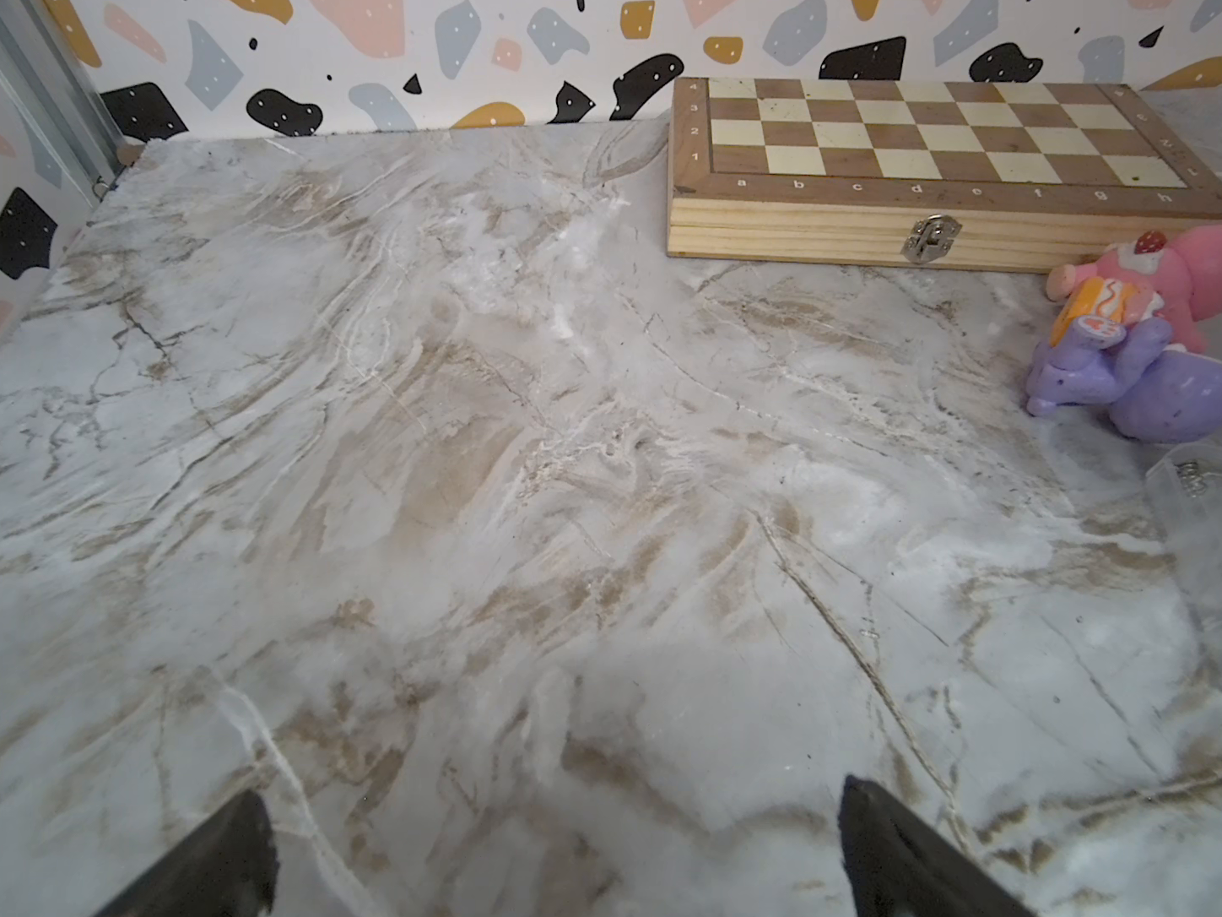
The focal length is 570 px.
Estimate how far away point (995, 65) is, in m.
0.385
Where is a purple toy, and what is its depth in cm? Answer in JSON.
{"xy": [1174, 394], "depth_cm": 19.1}
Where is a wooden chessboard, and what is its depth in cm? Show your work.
Pixel: (808, 165)
Endpoints: (671, 170), (1220, 180)
Apparent span = √((1220 - 671)² + (180 - 170)²) = 549 px
True span ≈ 23.8 cm
Distance from the camera = focal length · true span / apparent span = 570 · 23.8 / 549 = 24.7 cm
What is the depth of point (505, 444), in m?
0.222
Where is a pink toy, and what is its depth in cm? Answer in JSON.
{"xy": [1208, 271], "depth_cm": 22.3}
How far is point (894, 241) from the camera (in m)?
0.263
